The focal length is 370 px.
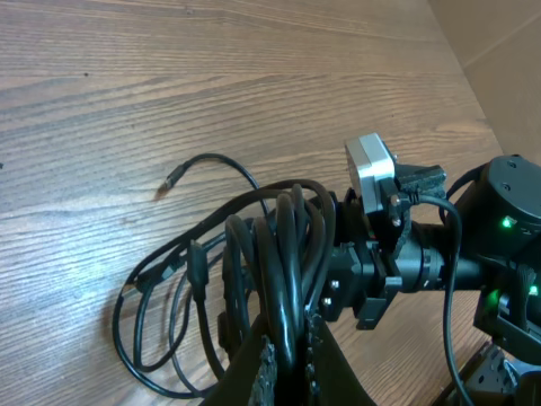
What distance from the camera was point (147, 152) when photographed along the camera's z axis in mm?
379

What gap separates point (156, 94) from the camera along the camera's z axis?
406 millimetres

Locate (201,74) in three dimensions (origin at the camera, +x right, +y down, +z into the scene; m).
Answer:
(-0.082, -0.154, 0.446)

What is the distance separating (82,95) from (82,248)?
0.151 m

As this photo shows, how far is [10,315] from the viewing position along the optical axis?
0.282m

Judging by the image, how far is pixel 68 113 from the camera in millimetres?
352

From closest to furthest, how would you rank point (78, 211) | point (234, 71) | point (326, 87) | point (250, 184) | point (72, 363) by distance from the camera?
1. point (72, 363)
2. point (78, 211)
3. point (250, 184)
4. point (234, 71)
5. point (326, 87)

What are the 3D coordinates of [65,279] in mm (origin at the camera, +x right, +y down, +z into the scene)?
(-165, 62, 307)

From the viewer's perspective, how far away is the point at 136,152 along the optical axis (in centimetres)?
37.3

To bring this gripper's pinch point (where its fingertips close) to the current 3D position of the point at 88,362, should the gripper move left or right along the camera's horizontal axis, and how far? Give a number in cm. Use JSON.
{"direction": "left", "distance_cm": 14.8}

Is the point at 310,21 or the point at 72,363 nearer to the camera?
the point at 72,363

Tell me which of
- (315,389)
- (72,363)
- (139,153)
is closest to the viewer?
(315,389)

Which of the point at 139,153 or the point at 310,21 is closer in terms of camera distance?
the point at 139,153

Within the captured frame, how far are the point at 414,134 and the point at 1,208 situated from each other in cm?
60.6

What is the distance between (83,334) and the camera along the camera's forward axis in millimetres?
301

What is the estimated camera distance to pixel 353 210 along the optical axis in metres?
0.271

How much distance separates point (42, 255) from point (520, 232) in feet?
1.166

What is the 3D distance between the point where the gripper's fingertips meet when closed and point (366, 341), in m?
0.390

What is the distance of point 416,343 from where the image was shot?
0.485 meters

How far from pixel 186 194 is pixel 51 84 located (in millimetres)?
159

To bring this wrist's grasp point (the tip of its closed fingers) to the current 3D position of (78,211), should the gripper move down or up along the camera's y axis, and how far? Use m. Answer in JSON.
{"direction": "up", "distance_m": 0.027}

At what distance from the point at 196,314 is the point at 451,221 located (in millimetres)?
239

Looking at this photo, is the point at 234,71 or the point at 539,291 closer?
the point at 539,291

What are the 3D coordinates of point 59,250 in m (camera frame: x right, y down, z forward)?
(-0.172, 0.039, 0.311)

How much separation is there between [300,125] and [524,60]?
61.8cm

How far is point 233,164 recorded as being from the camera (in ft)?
1.396

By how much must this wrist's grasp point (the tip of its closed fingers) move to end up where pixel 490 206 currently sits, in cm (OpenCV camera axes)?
(14.0, -3.1, 13.7)
